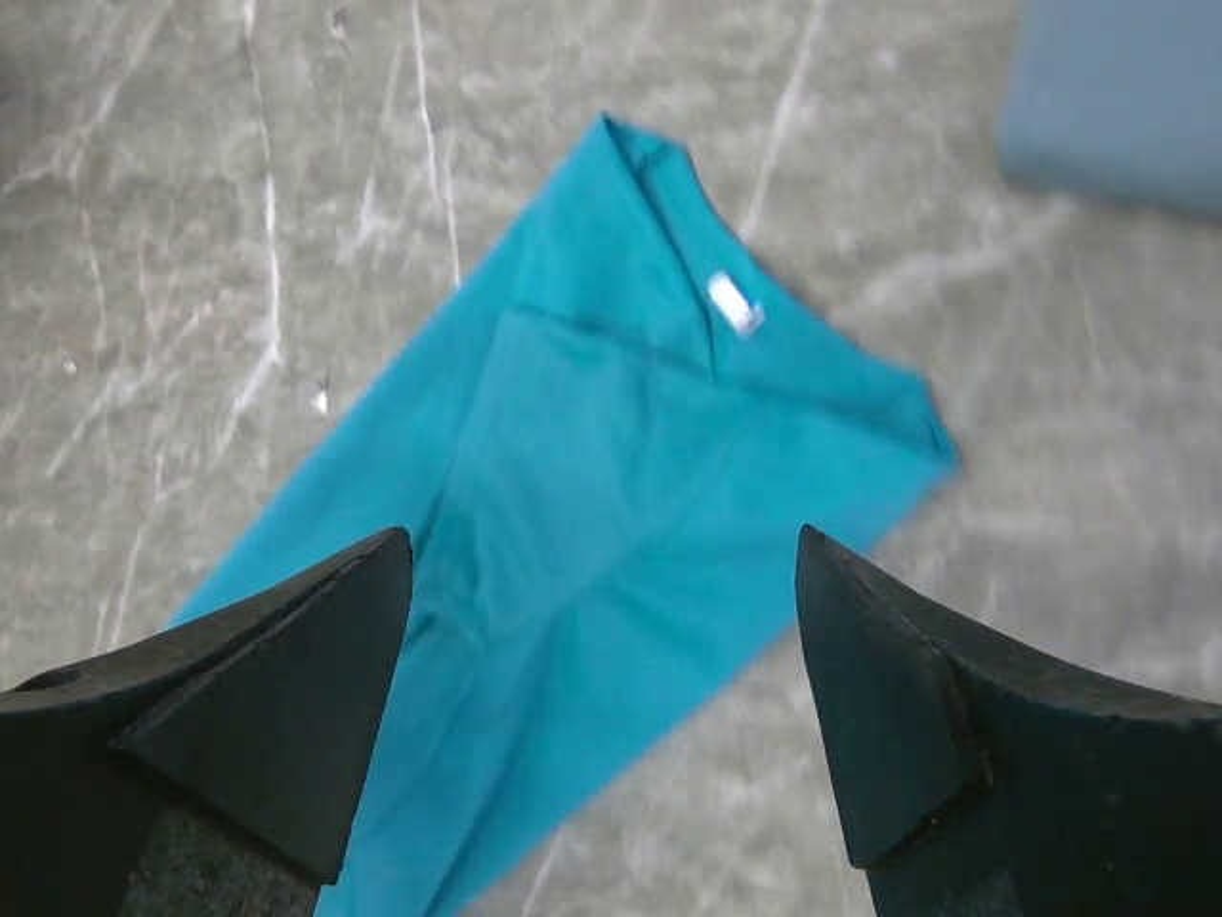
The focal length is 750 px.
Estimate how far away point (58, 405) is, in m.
0.442
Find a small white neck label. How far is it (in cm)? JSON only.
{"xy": [745, 316], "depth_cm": 32.9}
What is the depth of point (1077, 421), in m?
0.301
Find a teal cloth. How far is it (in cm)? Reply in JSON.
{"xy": [604, 467], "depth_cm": 34.9}
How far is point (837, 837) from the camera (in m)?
0.323
